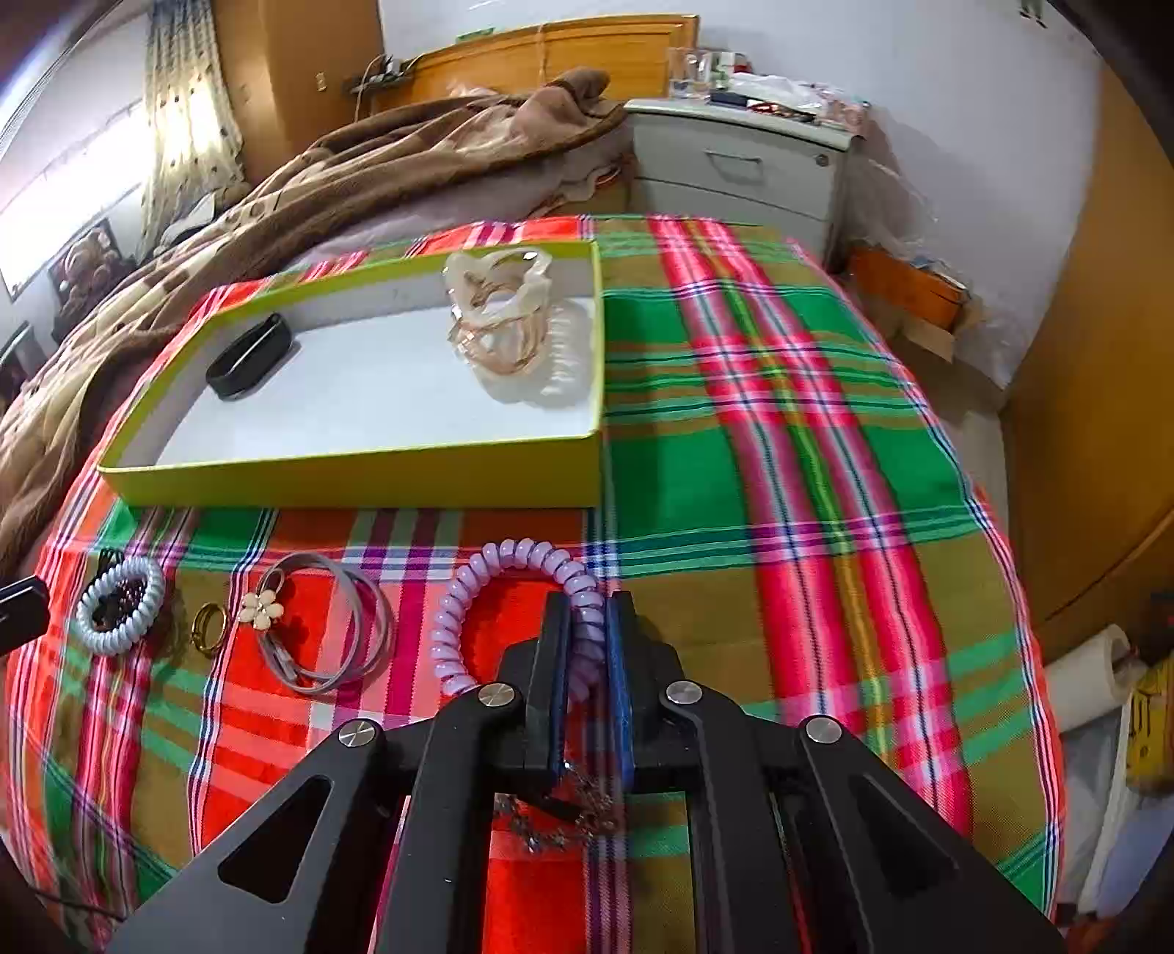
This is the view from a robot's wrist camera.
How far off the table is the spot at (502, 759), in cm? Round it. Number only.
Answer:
4
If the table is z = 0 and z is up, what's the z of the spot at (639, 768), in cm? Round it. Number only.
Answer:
4
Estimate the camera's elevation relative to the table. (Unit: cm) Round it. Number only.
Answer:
12
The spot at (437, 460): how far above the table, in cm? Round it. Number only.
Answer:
3
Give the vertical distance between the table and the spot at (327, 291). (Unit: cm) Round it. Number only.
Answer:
2
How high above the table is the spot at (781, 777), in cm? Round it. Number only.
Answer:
4
